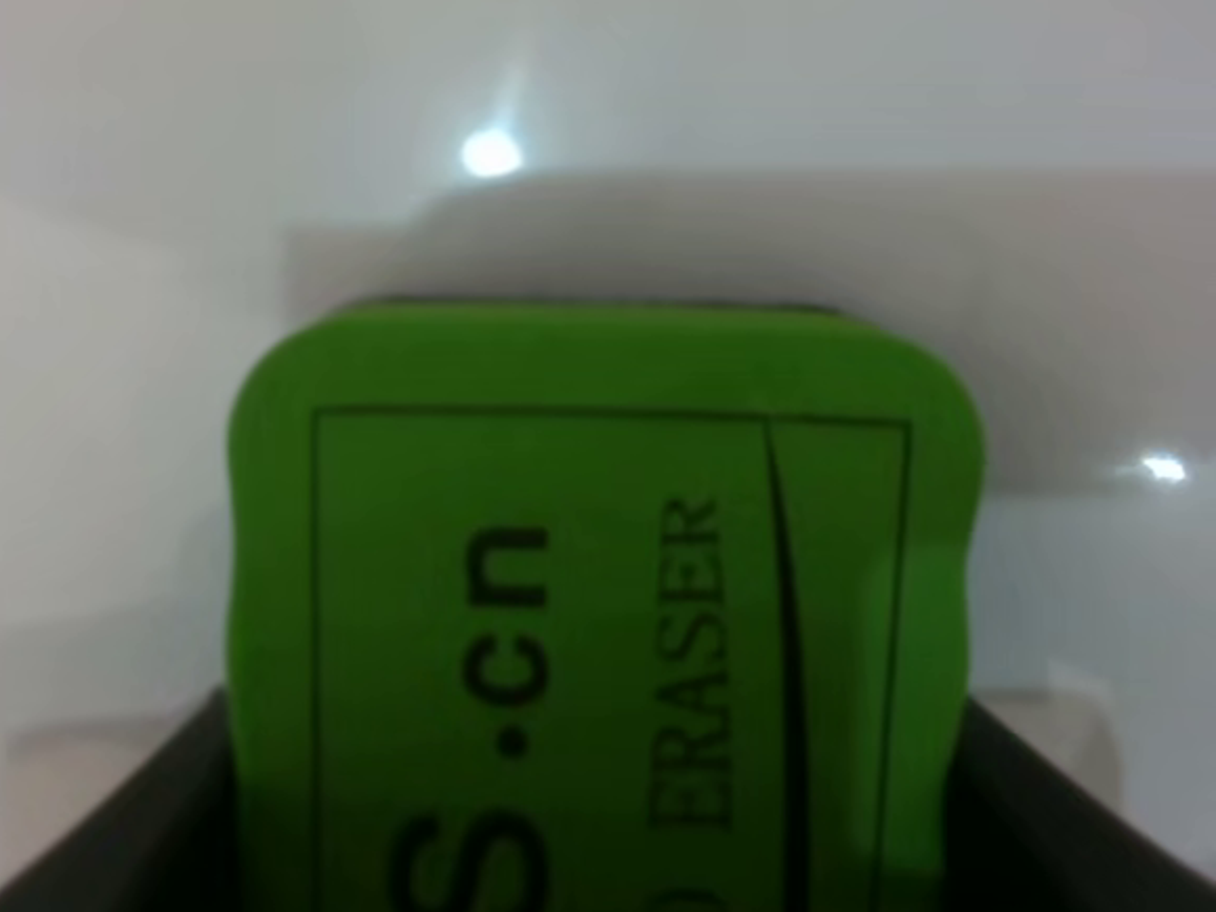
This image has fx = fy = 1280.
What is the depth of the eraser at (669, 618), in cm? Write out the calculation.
Physical size ≈ 5.5 cm
Edges: (232, 618), (967, 618)
Apparent size = 967 - 232 = 735 px
Depth = focal length × physical size / apparent size = 1280 × 5.5 / 735 = 9.6 cm
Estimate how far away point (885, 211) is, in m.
0.115
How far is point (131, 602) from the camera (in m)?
0.121
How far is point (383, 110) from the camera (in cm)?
10.9
